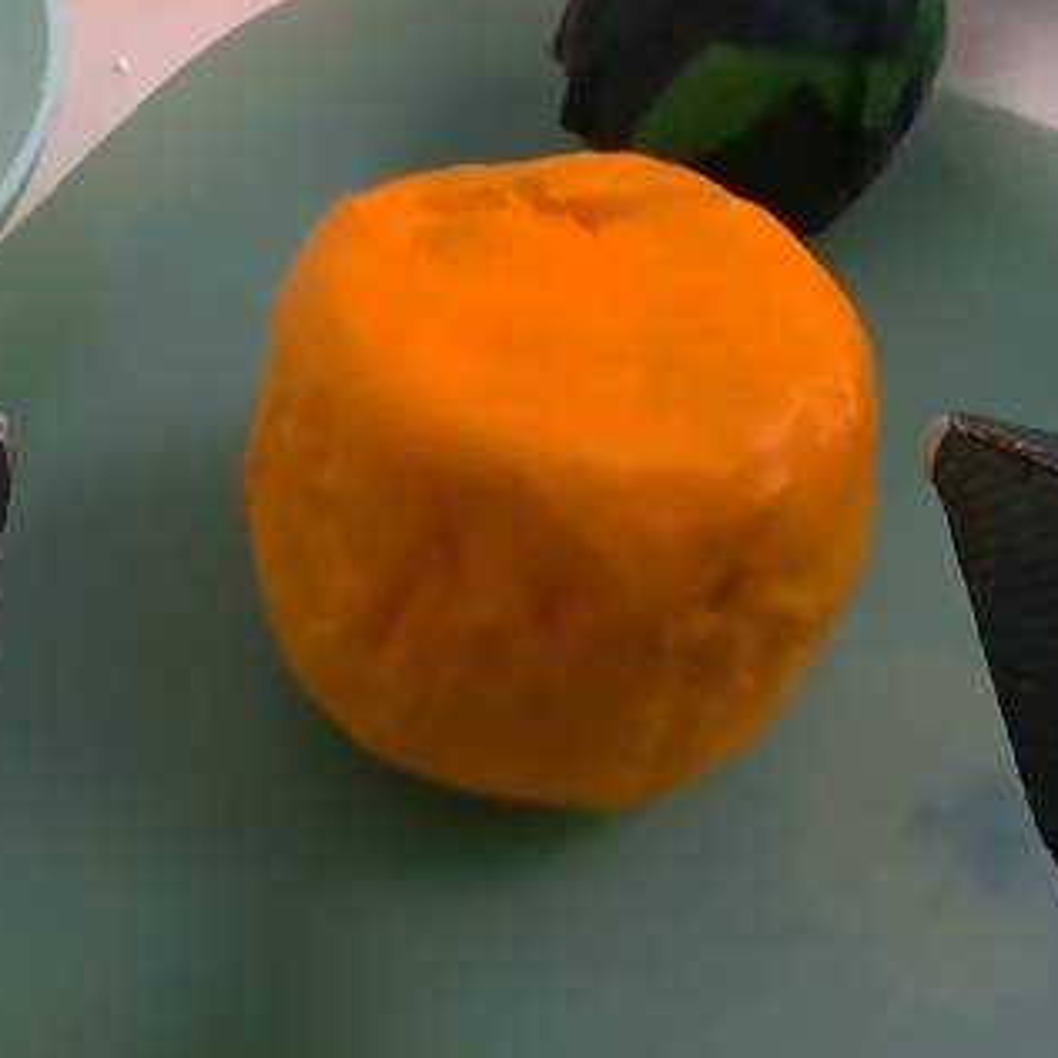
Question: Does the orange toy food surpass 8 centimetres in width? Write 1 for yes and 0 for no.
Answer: 0

